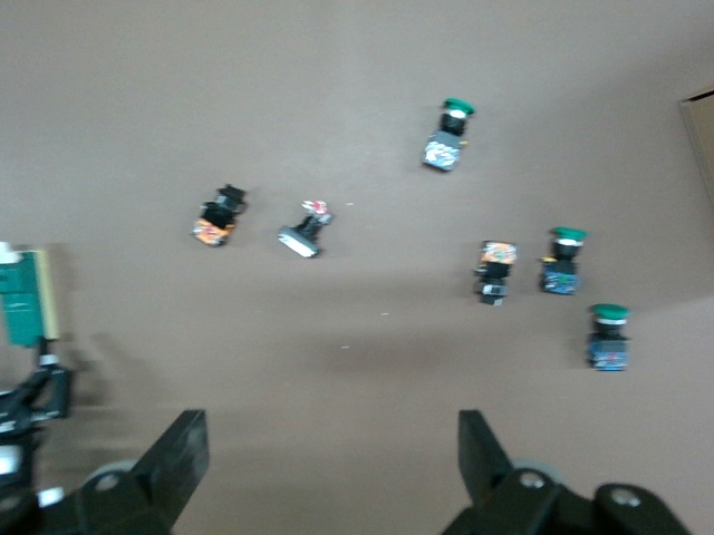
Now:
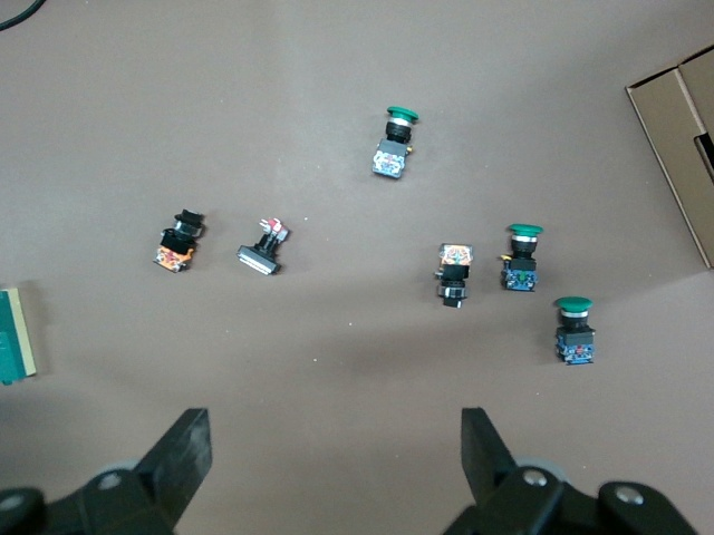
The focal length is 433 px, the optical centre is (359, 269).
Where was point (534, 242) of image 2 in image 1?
[577, 246]
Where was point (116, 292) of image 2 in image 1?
[147, 262]
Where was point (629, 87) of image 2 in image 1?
[685, 101]
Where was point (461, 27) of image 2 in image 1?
[524, 25]
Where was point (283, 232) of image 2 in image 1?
[327, 215]
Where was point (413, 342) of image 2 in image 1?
[446, 337]
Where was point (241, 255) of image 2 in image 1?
[282, 235]
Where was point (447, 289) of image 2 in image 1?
[487, 286]
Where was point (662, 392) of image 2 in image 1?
[687, 406]
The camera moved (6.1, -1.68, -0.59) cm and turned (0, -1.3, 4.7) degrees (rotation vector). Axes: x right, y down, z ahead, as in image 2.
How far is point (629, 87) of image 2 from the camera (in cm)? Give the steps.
In image 1: (685, 101)
Lens distortion: small
Without the rotation = (685, 101) rotated by (0, 1.3, -4.7) degrees = (685, 71)
Shift in x = 685 - 629 = 56 px
Pixels from centre = 685 - 359 = 326 px
Depth = (focal length * move right - pixels from centre * move ahead) / shift = (433 * 6.1 - 326 * (-0.59)) / 56 = (2641.3 - (-192.34)) / 56 = 2833.64 / 56 = 50.6 cm
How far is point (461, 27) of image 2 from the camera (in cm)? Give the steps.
In image 1: (524, 25)
Lens distortion: small
Without the rotation = (524, 25) rotated by (0, 1.3, -4.7) degrees = (515, 10)
Shift in x = 515 - 461 = 54 px
Pixels from centre = 515 - 359 = 156 px
Depth = (focal length * move right - pixels from centre * move ahead) / shift = (433 * 6.1 - 156 * (-0.59)) / 54 = (2641.3 - (-92.04)) / 54 = 2733.34 / 54 = 50.6 cm
